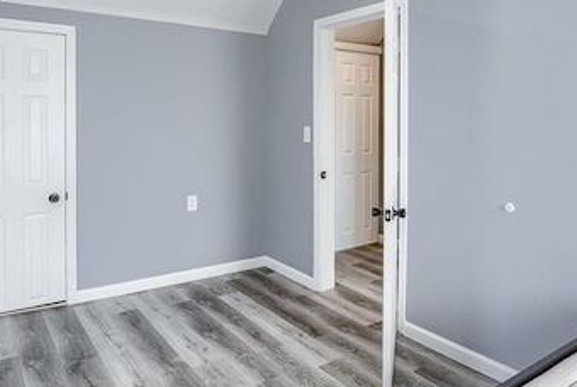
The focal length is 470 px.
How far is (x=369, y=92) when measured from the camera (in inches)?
193

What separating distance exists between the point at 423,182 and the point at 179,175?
210 cm

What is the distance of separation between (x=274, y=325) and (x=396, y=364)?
876mm

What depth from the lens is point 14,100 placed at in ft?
10.8

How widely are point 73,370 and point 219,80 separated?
2406 mm

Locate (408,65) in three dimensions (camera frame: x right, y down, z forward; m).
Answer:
(0.74, -0.80, 2.81)

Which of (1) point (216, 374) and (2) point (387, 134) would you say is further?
(1) point (216, 374)

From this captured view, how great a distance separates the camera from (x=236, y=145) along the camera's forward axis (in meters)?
4.27

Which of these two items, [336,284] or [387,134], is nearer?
[387,134]

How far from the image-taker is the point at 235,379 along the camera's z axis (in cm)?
264

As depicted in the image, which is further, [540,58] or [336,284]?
[336,284]

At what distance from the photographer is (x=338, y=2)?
11.0 ft

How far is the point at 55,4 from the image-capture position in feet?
10.9

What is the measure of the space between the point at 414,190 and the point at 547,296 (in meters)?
0.91

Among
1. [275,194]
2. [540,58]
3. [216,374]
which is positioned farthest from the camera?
[275,194]

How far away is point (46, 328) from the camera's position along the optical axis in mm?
3293

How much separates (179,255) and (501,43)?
2.96m

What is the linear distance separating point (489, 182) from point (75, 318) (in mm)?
2839

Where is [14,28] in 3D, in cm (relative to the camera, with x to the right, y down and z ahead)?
(-186, -114, 322)

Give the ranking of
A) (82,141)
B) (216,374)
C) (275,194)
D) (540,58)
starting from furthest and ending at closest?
(275,194) → (82,141) → (216,374) → (540,58)

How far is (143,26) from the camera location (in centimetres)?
367

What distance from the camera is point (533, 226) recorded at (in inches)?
90.5

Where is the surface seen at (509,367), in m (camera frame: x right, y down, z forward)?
(1.15, 0.88, 2.50)
